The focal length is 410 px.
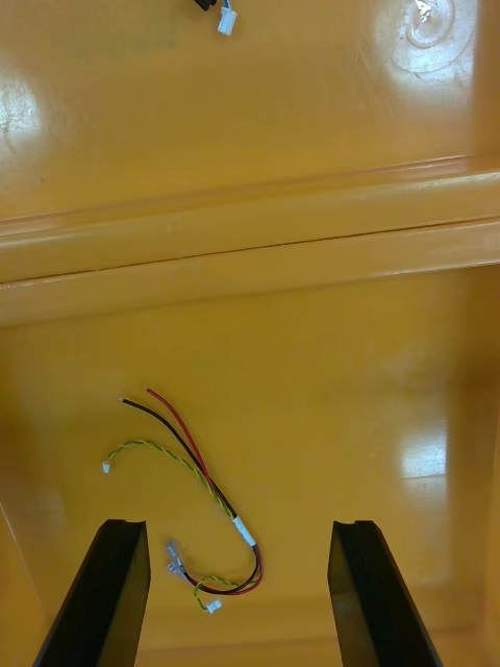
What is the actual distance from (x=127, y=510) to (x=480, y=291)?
9.33 inches

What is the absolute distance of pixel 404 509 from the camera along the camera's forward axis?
0.25 meters

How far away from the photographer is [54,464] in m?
0.24

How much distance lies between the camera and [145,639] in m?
0.29

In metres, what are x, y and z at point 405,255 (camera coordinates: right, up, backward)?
(0.055, 0.026, -0.138)

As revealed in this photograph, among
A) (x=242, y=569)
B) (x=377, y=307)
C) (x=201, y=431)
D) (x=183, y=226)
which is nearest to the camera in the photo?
(x=183, y=226)

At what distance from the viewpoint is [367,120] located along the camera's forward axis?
0.18 m

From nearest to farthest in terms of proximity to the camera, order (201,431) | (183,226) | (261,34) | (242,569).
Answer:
1. (183,226)
2. (261,34)
3. (201,431)
4. (242,569)

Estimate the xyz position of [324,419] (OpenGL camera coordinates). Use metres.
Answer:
(0.047, -0.049, -0.232)

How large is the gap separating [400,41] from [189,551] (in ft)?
0.98

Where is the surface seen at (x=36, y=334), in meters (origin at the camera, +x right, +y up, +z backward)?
(-0.108, 0.000, -0.216)

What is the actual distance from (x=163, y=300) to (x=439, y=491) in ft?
0.69

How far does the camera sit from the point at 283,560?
0.27 m

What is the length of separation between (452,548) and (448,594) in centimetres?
4.1

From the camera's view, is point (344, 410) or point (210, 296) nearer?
point (210, 296)

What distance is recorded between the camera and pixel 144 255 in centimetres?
13.9

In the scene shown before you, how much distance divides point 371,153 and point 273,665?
335mm

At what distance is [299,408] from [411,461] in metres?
0.08

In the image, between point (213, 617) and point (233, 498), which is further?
point (213, 617)

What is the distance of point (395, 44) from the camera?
172mm

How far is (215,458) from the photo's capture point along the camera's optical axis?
24.1 cm

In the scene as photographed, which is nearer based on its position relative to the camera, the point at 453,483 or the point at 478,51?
the point at 478,51

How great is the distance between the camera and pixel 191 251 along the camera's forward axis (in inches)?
5.44
